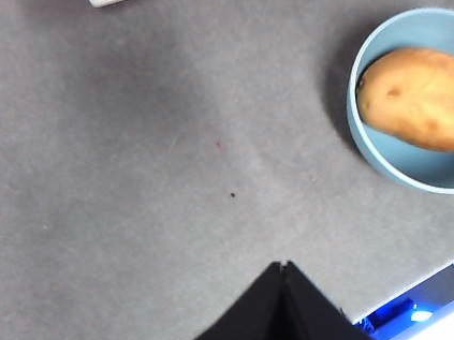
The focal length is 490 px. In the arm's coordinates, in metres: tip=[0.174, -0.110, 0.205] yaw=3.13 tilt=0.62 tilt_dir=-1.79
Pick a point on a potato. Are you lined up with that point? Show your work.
Potato: at (420, 95)
Going straight down, the gripper lands at: (240, 299)
Gap right in the image ≈ 0.107 m
Gap up in the image ≈ 0.121 m
Image right, in the arm's axes = (cos(yaw), sin(yaw)) = (cos(3.13), sin(3.13)) = (-1.000, 0.012)
Image up, in the arm's axes = (-sin(yaw), cos(yaw)) = (-0.012, -1.000)
Move = gap right * image right + gap up * image up = 0.107 * (-1.000, 0.012) + 0.121 * (-0.012, -1.000) = (-0.108, -0.120) m
Target = tip + move = (0.174, -0.110) + (-0.108, -0.120) = (0.066, -0.230) m
Length of the move = sqrt((-0.108)^2 + (-0.120)^2) = 0.161 m
Lined up (within 0.02 m)? 0.161 >= 0.02, so no
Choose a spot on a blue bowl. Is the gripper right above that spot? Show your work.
Blue bowl: at (451, 31)
Going straight down, the gripper lands at: (240, 299)
Gap right in the image ≈ 0.135 m
Gap up in the image ≈ 0.172 m
Image right, in the arm's axes = (cos(yaw), sin(yaw)) = (cos(3.13), sin(3.13)) = (-1.000, 0.012)
Image up, in the arm's axes = (-sin(yaw), cos(yaw)) = (-0.012, -1.000)
Move = gap right * image right + gap up * image up = 0.135 * (-1.000, 0.012) + 0.172 * (-0.012, -1.000) = (-0.137, -0.170) m
Target = tip + move = (0.174, -0.110) + (-0.137, -0.170) = (0.037, -0.280) m
Length of the move = sqrt((-0.137)^2 + (-0.170)^2) = 0.218 m
Lined up (within 0.02 m)? 0.218 >= 0.02, so no
